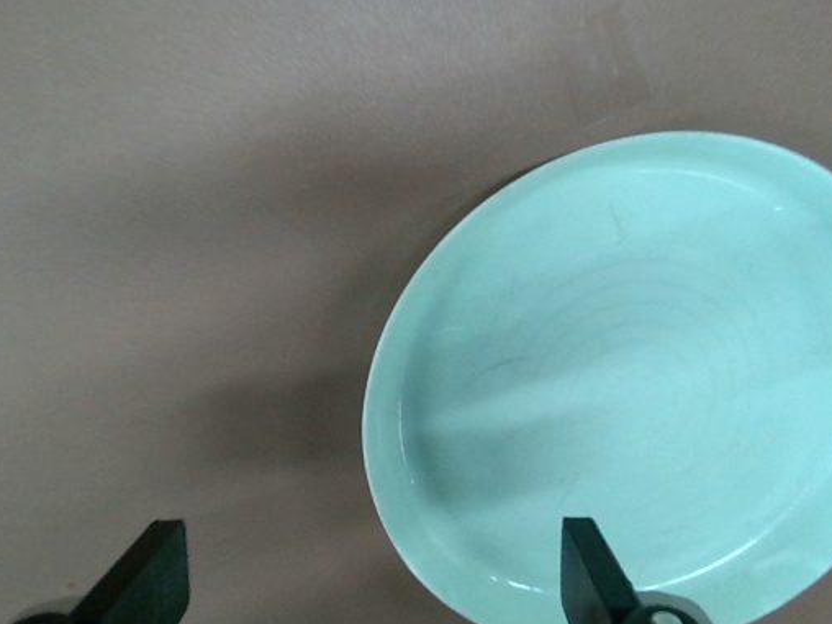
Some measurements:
Tell me the gap between the fingertips and the plate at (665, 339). Give it in cm. Number only. 11.6
